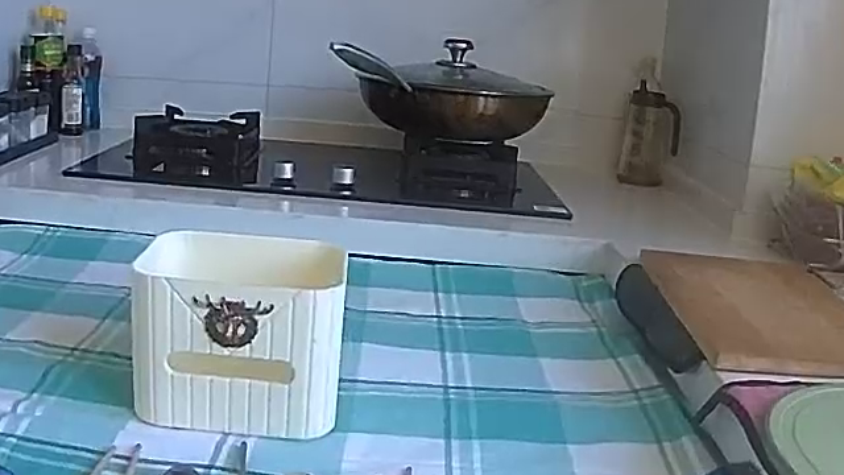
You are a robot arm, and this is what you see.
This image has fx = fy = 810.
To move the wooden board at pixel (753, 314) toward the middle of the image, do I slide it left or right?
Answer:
left
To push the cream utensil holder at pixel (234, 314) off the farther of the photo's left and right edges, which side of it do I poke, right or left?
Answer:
left
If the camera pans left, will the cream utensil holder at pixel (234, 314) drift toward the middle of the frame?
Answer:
yes
